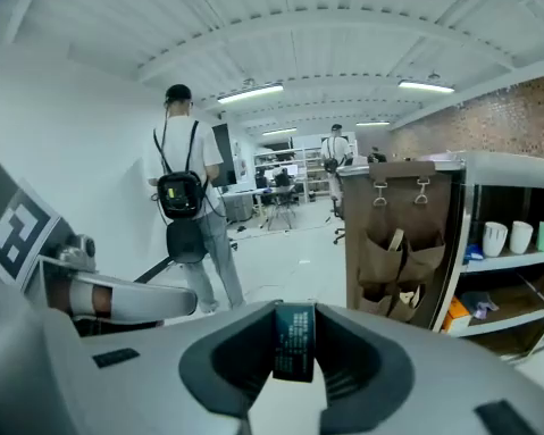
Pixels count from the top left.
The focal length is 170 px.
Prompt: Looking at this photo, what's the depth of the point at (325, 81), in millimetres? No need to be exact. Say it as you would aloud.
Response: Two thousand seven hundred twenty-two millimetres.

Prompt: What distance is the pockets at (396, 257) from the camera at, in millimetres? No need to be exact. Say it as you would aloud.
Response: Three hundred thirty-two millimetres.

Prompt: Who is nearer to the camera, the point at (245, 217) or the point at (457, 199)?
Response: The point at (457, 199).

